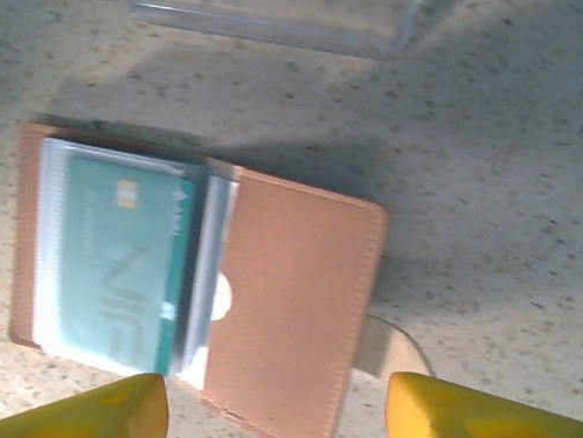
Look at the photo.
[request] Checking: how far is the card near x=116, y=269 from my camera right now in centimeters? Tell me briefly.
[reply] The camera is 18.3 cm from the card near x=116, y=269.
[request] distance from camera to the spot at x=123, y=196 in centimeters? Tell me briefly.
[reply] The camera is 17.7 cm from the spot at x=123, y=196.
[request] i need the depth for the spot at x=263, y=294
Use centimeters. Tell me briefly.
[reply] The depth is 17.5 cm.
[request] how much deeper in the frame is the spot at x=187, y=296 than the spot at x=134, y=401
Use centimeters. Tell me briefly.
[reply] That's about 11.0 cm.
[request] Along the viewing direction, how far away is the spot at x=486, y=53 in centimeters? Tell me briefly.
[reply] The depth is 16.9 cm.
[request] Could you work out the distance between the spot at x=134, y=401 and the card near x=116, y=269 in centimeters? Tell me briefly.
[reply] 11.8 cm or so.
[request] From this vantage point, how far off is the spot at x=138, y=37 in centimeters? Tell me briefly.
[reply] Somewhere near 18.0 cm.
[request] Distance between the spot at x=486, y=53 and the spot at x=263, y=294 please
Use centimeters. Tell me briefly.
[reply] It's about 12.1 cm.
